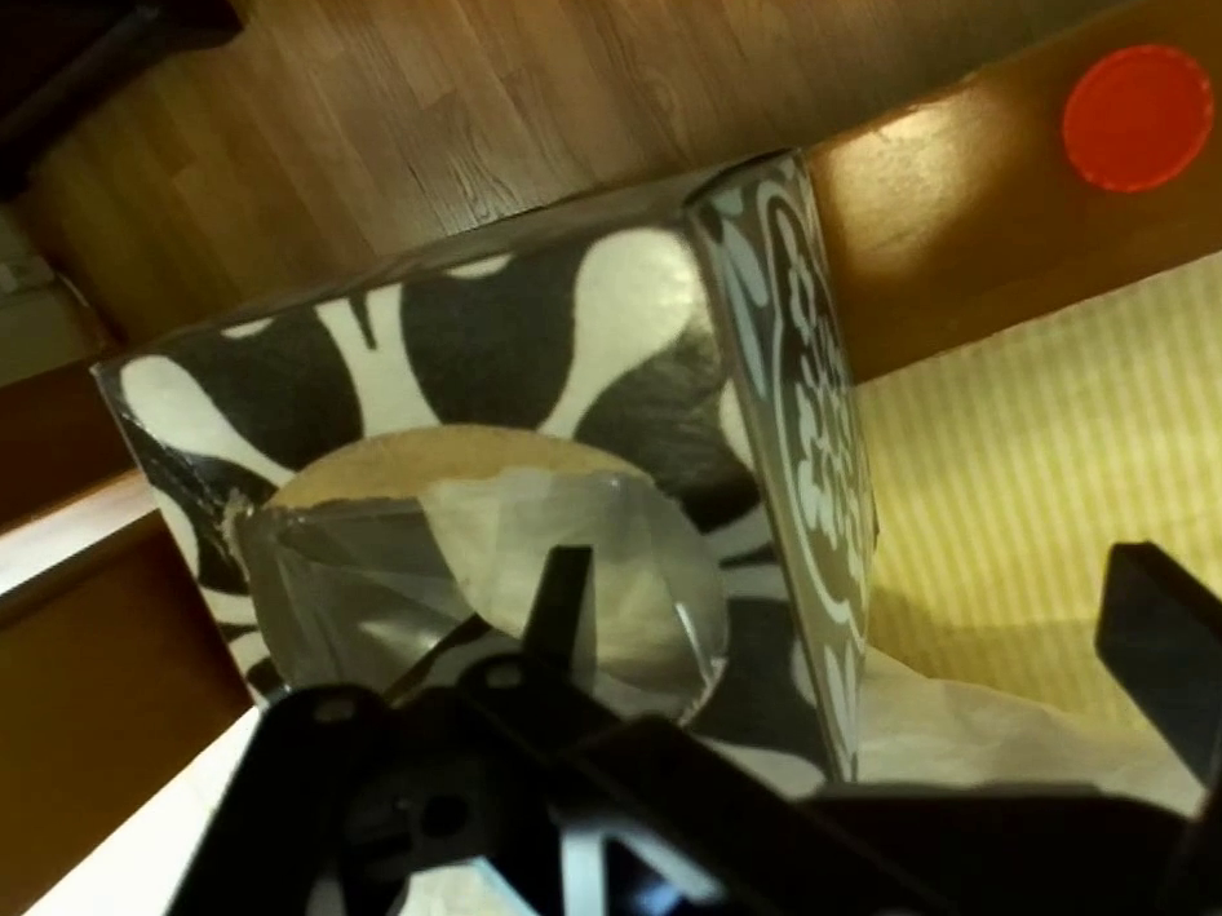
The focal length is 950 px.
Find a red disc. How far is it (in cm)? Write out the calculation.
Pixel: (1139, 104)
Opposite edges: (1138, 45), (1138, 190)
Size in the image = 190 - 45 = 145 px
True size ≈ 3.2 cm
Depth = focal length * true size / size in the image = 950 * 3.2 / 145 = 21.0 cm
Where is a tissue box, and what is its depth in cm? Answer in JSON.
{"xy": [616, 326], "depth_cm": 13.4}
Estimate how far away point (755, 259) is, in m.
0.16
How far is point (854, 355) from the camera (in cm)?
25.9
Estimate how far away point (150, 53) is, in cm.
118.3
